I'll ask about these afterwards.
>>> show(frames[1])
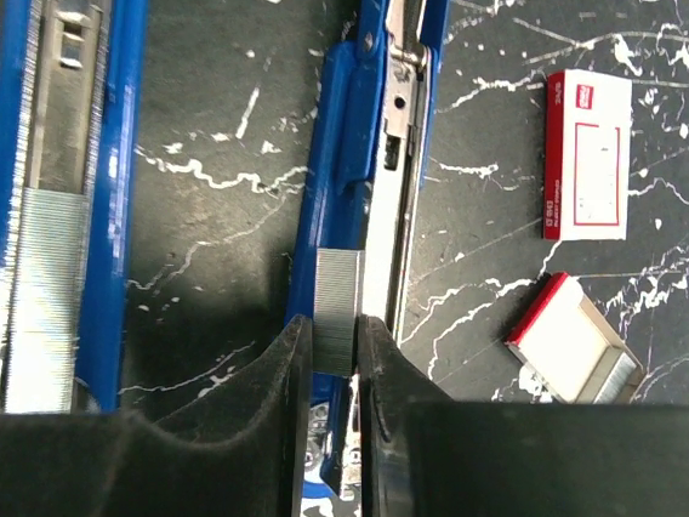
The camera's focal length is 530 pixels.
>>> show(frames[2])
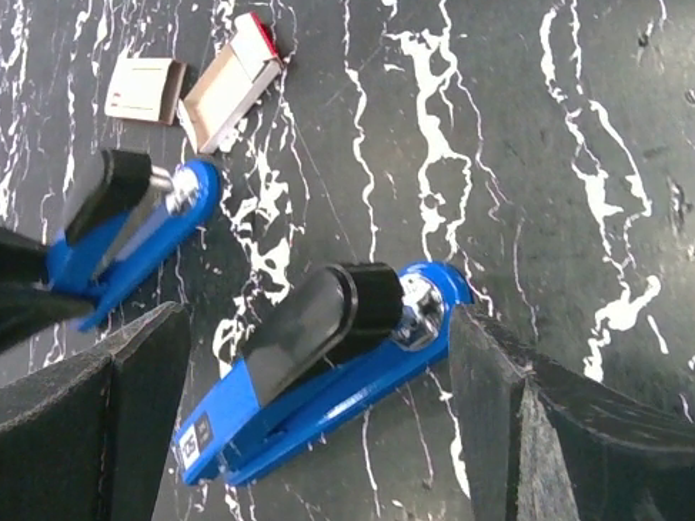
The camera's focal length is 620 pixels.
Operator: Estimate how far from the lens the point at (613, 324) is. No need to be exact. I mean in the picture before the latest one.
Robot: Around 24cm.
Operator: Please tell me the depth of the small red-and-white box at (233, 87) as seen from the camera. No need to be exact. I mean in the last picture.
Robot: The camera is 33cm from the small red-and-white box at (233, 87).
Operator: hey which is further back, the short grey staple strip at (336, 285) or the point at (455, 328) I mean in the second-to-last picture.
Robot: The point at (455, 328), it's more distant.
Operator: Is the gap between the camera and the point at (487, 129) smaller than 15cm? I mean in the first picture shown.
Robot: no
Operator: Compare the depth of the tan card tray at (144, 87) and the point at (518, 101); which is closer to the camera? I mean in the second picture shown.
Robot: I'd say the point at (518, 101).
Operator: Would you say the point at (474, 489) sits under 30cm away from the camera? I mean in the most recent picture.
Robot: yes
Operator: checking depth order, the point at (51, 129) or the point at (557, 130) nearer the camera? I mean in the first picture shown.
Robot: The point at (51, 129) is closer to the camera.
